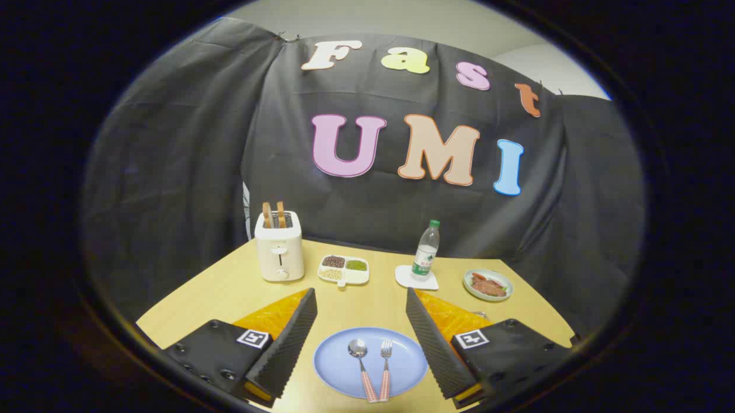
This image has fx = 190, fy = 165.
Compute the depth of the spot at pixel <401, 96> in camera coordinates.
A: 2510 mm
B: 1327 mm
C: 702 mm
D: 371 mm
C
Does the yellow table at <223, 290> lie farther from the camera than the white divided dish at <343, 270>?
A: No
B: Yes
A
Depth to the spot at pixel <413, 147>, please.
A: 409 mm
B: 1408 mm
C: 758 mm
C
Checking: how far is the fork at <386, 354> from my camera right now?
A: 420 mm
B: 102 mm
C: 262 mm
D: 163 mm
C
From the camera, how far is the white coaster at <410, 281>?
A: 554 mm
B: 979 mm
A
